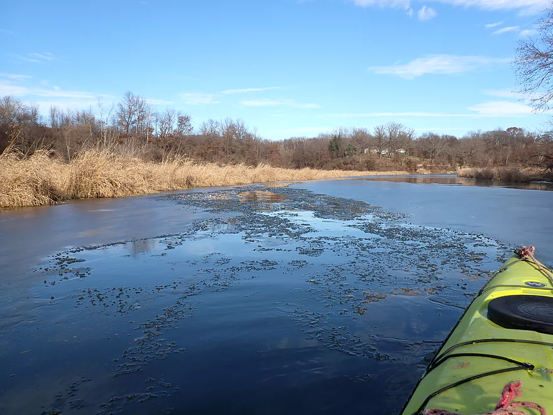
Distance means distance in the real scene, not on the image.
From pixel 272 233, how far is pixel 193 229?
1.61 metres

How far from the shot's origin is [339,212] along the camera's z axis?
9.45 m

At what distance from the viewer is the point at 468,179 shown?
32.1 m

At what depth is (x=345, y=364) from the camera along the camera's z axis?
2338 millimetres

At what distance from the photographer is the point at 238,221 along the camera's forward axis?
7844 millimetres

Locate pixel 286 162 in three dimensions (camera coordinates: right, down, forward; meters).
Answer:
(1.53, -7.04, 54.97)

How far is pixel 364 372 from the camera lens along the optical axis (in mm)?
2244

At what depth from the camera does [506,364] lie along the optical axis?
1.50 m

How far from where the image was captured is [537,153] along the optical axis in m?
18.3

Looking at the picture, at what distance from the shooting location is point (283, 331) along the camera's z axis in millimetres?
2812

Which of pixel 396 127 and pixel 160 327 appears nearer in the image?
pixel 160 327

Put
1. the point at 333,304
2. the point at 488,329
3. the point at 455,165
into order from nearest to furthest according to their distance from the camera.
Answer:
1. the point at 488,329
2. the point at 333,304
3. the point at 455,165

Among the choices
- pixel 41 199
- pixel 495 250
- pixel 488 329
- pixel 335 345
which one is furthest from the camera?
pixel 41 199

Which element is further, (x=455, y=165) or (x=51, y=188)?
(x=455, y=165)

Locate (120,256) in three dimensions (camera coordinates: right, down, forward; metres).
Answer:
(-2.21, 0.69, 4.98)

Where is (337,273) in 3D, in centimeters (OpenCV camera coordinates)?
(73, 79, 421)

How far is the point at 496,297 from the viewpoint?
237 centimetres

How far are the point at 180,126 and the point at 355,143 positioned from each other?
41.1 meters

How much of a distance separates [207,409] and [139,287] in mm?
2107

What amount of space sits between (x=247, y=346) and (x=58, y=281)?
2.55 metres

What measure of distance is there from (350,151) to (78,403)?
6625cm

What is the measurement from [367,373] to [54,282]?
3.43 meters

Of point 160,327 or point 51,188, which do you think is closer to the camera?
point 160,327
